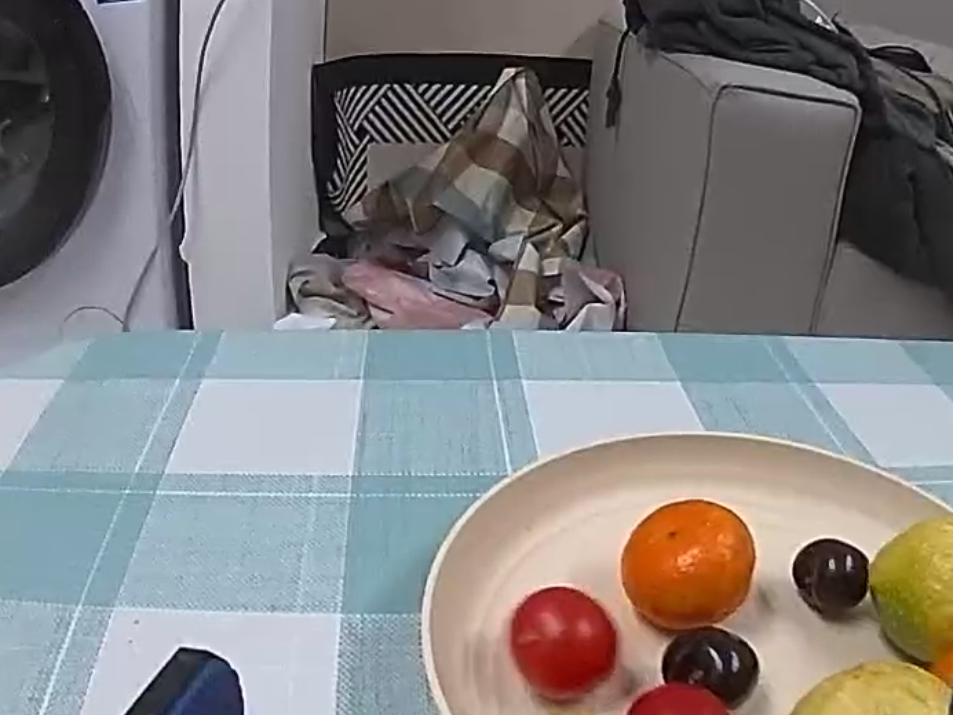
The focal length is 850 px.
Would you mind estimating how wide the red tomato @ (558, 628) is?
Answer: 30 mm
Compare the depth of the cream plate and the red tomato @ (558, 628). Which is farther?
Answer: The cream plate
